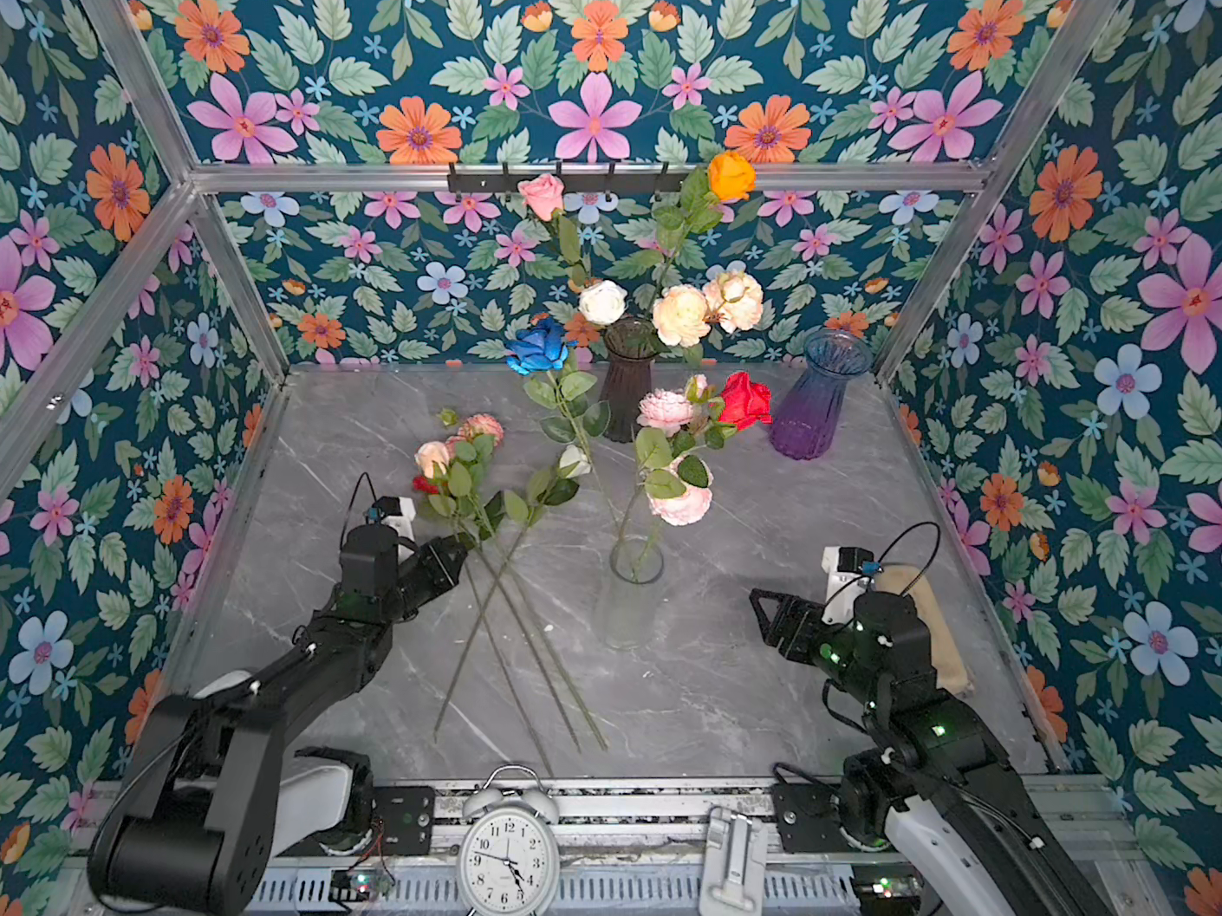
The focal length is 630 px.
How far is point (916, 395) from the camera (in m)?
1.17
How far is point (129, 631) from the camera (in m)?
0.85
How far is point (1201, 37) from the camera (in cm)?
66.2
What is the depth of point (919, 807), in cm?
62.8
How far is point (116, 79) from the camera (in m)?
0.82
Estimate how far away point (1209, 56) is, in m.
0.65
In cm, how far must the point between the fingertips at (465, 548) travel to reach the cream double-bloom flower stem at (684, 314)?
43.7
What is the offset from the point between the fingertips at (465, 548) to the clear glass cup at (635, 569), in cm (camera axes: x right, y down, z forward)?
22.6, 0.6, -10.4
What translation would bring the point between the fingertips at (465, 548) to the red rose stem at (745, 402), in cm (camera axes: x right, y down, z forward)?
30.2, -19.5, -30.2
